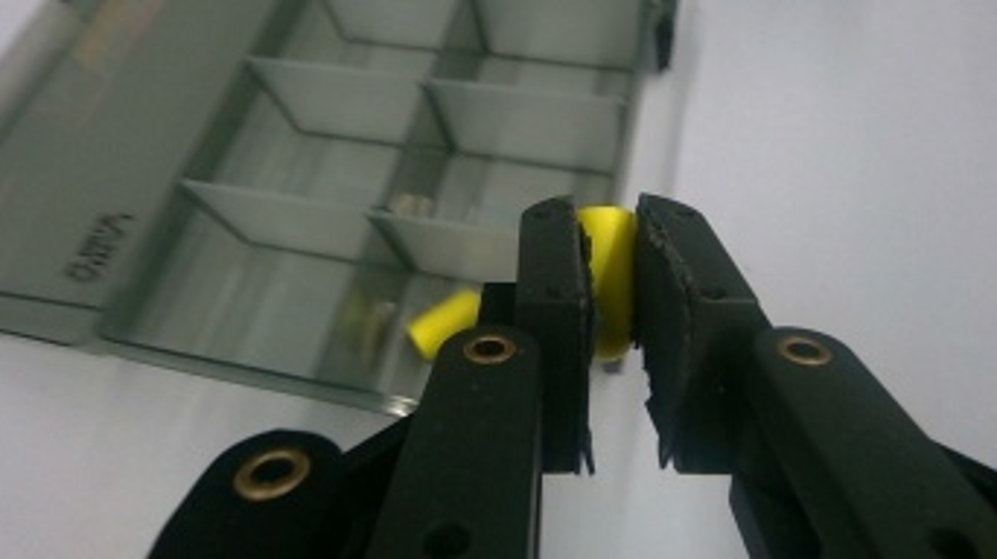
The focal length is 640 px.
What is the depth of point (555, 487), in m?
0.182
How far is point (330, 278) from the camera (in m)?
0.216
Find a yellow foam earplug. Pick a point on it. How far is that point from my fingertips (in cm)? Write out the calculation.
Where the fingertips would meet: pixel (605, 251), depth ~ 11.4 cm
Yellow foam earplug: pixel (607, 222), depth ~ 9.3 cm
Ahead = object depth - fingertip depth = 9.3 - 11.4 = -2.1 cm
Right of the fingertips ~ -0.1 cm
Down from the fingertips ~ -0.6 cm
Distance = sqrt(ahead**2 + right**2 + down**2) = sqrt((-2.1)**2 + (-0.1)**2 + (-0.6)**2) = 2.2 cm
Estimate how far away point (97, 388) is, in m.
0.206
